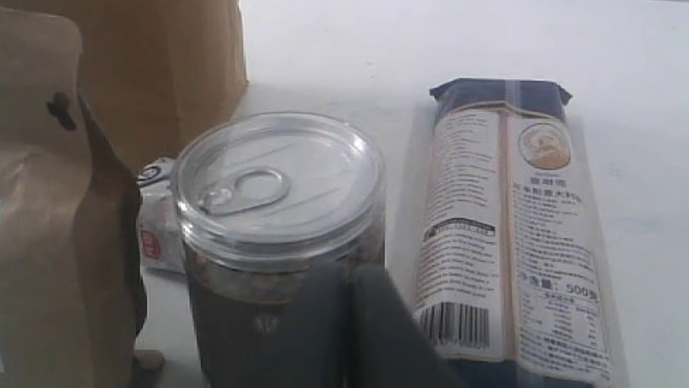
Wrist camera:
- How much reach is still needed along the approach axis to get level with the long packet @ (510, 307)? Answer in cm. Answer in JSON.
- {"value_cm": 17.0}
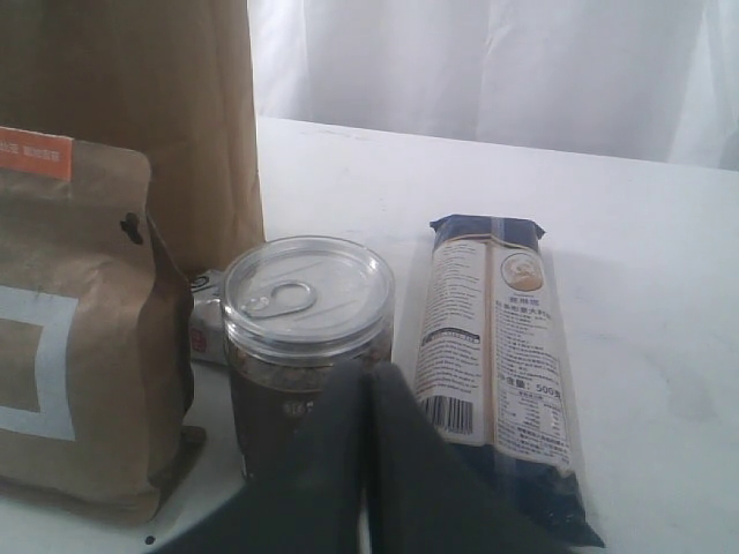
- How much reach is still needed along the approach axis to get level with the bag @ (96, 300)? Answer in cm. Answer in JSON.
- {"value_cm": 12.1}
